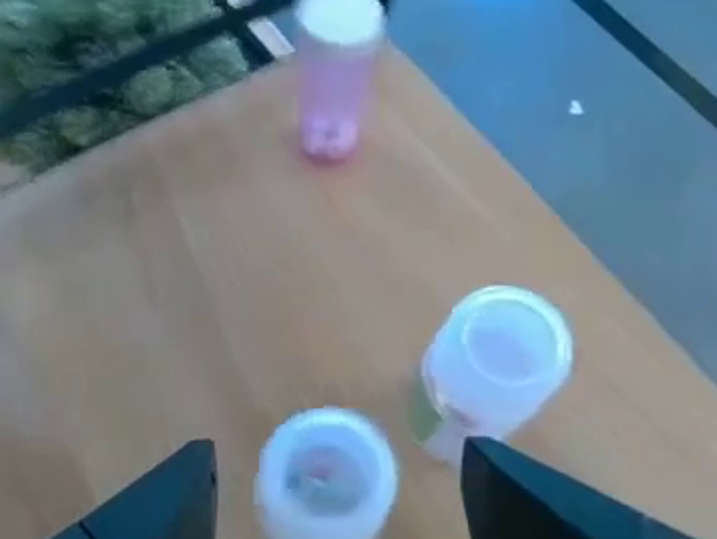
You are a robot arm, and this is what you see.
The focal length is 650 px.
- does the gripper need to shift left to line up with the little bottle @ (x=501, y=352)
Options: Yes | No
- No
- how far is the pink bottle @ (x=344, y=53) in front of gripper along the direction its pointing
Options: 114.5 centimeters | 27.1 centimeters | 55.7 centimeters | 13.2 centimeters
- 13.2 centimeters
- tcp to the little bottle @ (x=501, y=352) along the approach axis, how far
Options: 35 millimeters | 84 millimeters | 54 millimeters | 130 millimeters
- 54 millimeters
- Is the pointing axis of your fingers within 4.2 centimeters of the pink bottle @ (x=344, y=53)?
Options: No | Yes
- No
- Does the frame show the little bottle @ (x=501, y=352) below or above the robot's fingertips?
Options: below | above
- above
